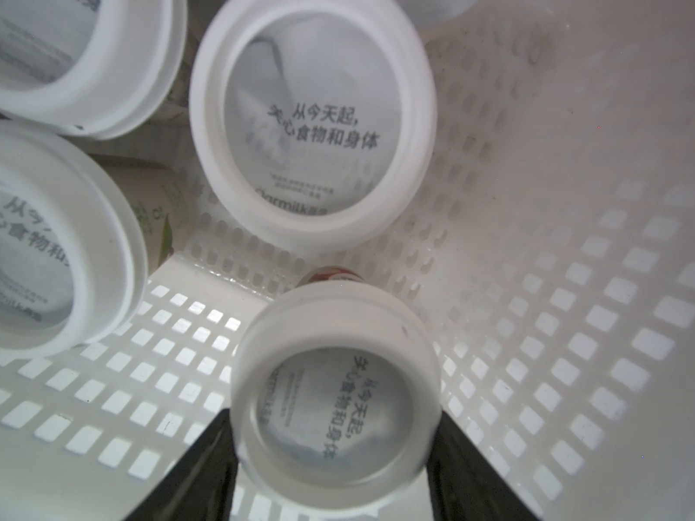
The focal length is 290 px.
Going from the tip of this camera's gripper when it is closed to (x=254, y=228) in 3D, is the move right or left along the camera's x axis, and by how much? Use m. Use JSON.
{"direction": "left", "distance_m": 0.022}

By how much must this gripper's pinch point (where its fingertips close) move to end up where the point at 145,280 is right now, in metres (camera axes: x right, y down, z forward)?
(-0.064, -0.044, 0.001)

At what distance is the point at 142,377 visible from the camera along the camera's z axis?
11.0cm

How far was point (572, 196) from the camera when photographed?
0.409 ft

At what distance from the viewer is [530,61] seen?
153 mm

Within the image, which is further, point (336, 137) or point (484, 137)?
point (484, 137)

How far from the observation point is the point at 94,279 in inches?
3.21

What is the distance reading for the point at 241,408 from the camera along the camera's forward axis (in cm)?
7.9

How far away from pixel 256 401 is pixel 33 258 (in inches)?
3.39

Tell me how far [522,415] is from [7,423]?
172 mm

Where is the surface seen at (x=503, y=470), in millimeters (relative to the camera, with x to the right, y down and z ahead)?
(57, 73, 113)

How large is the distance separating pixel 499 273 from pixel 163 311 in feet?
0.542

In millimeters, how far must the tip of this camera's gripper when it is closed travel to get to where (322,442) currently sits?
8

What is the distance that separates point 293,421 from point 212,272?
110 mm

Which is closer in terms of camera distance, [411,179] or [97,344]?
[411,179]

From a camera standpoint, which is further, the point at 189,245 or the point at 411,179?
the point at 189,245

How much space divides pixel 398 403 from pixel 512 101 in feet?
0.496

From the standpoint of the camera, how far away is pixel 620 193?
0.109m

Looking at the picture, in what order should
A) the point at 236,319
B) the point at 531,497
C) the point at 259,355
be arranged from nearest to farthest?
the point at 259,355 → the point at 531,497 → the point at 236,319

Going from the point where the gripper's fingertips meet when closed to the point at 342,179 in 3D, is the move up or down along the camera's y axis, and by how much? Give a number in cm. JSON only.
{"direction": "up", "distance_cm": 7.3}

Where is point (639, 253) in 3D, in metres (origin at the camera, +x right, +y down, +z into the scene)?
(0.091, -0.002, 0.099)

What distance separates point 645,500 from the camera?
0.084 metres

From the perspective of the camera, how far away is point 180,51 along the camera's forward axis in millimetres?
82

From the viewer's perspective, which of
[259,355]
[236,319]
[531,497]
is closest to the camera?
[259,355]

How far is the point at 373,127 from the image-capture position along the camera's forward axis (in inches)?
3.39

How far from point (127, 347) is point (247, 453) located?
7.5cm

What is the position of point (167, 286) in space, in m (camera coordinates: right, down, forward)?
(-0.099, 0.013, 0.153)
